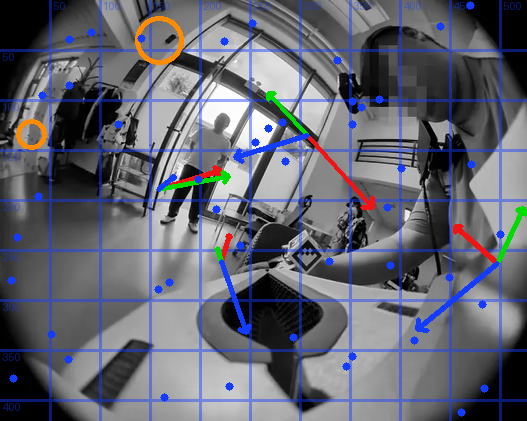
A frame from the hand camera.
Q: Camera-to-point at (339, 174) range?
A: 2.93 meters
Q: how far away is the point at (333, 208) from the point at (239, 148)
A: 2.81 meters
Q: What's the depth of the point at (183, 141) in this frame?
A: 1.78 meters
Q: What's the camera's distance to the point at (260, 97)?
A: 1.94 meters
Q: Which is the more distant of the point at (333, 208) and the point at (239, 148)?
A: The point at (333, 208)
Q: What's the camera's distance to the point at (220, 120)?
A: 1.35 meters
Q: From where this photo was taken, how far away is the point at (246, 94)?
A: 1.86 meters
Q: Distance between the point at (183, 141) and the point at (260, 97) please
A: 1.66 meters
